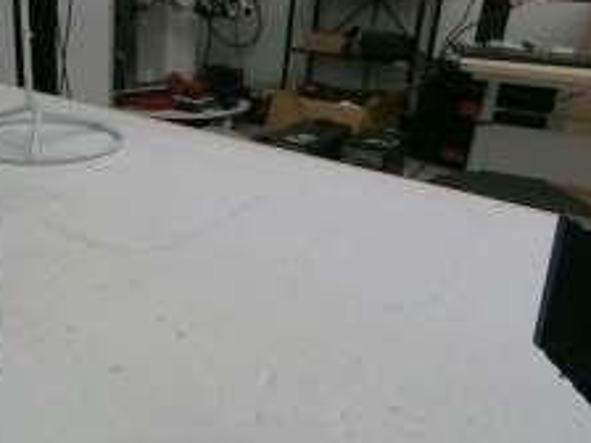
Is it the spot at (581,328) or the spot at (88,117) that's closer to the camera? Answer: the spot at (581,328)
Quick one: depth of the spot at (465,32)? Answer in meters. Answer: 2.95 meters
depth check: the spot at (589,43) beyond the spot at (259,83)? Return a boolean. Answer: false
